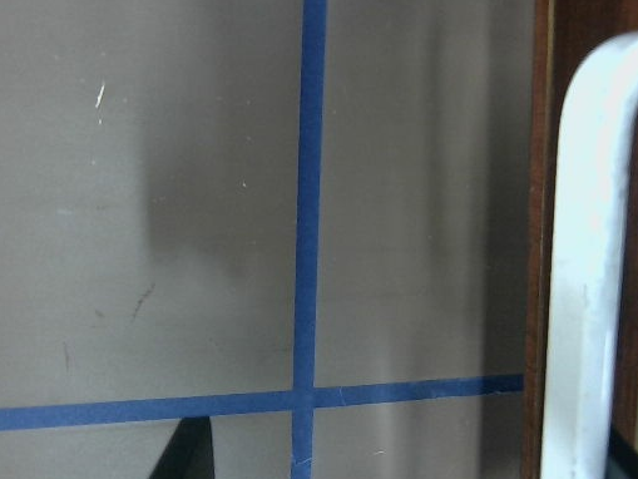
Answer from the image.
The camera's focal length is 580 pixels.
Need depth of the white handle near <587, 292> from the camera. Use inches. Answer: 5.1 inches
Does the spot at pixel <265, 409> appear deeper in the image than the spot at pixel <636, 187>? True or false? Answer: true
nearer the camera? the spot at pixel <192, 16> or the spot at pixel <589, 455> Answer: the spot at pixel <589, 455>
